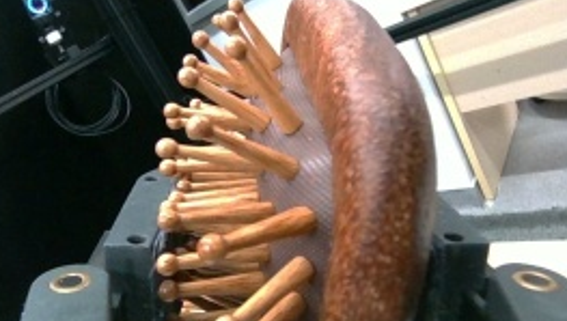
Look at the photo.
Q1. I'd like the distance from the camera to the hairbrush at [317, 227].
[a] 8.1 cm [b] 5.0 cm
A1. [a] 8.1 cm

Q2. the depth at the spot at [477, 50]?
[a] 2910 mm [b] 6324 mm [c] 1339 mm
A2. [c] 1339 mm

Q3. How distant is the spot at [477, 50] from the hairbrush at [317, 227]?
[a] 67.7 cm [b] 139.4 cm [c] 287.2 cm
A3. [b] 139.4 cm

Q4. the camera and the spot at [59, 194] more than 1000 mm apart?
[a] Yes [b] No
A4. [a] Yes

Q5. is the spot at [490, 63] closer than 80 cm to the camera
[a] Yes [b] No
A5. [b] No

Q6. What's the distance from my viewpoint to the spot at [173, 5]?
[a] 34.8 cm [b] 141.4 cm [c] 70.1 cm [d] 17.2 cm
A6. [b] 141.4 cm

